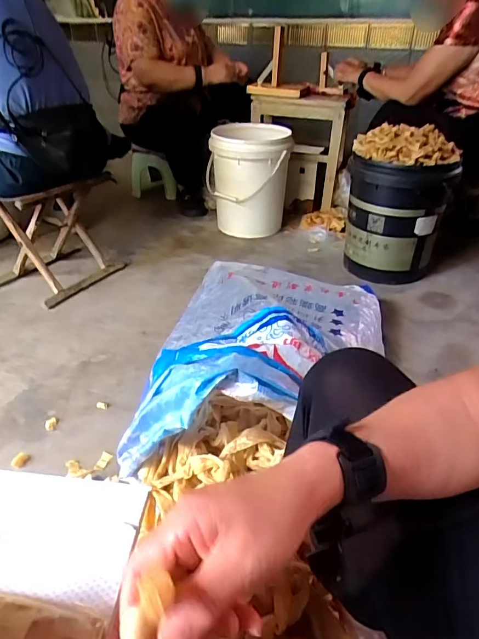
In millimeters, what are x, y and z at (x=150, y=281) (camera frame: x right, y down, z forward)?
(-281, -118, 1374)

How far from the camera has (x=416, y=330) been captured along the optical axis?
1.15 m

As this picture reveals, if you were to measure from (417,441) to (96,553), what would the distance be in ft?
0.79

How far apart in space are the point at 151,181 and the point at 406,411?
1.92 m

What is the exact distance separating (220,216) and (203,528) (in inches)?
62.45

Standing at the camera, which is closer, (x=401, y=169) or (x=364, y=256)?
(x=401, y=169)

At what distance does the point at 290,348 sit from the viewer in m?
0.74

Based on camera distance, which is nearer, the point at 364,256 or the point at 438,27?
the point at 364,256

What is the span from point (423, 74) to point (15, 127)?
117.6cm

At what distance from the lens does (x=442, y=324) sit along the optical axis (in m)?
1.19

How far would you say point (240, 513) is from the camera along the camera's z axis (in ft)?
0.77

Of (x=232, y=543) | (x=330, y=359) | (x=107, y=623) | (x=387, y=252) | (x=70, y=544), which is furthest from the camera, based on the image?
(x=387, y=252)

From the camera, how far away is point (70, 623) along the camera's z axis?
25.9 centimetres

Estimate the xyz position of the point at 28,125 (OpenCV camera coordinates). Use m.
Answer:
(-0.502, -0.460, 1.035)

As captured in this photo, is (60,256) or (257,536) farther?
(60,256)

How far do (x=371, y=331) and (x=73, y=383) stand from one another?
2.289ft

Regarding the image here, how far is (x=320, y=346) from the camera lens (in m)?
0.85

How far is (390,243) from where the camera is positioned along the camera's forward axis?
1300 millimetres

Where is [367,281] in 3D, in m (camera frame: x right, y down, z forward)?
(0.411, -0.122, 1.398)

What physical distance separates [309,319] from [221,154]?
818 millimetres

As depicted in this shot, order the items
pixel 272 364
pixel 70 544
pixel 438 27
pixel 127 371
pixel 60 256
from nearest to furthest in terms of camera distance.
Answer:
pixel 70 544 < pixel 272 364 < pixel 127 371 < pixel 60 256 < pixel 438 27

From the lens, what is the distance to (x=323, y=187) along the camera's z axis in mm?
1866

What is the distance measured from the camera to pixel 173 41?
1556 mm
